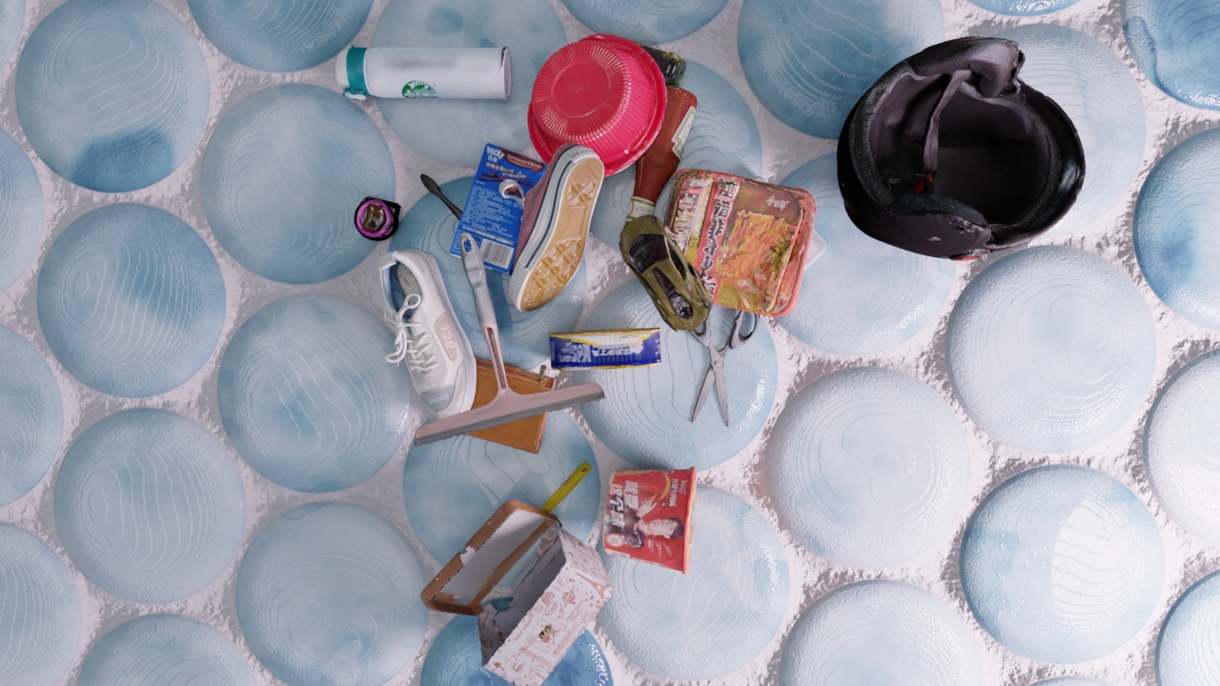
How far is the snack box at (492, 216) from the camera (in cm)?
116.4
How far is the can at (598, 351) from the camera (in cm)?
114.8
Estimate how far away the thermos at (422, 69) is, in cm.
114.9
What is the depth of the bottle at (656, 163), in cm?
114.5
